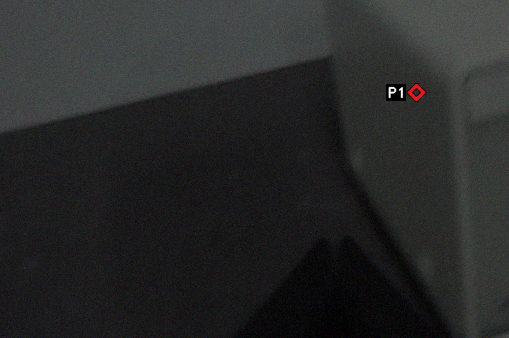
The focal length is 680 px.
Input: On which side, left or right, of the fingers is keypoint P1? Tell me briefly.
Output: That's right.
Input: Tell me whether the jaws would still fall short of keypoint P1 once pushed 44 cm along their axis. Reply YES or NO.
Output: NO.
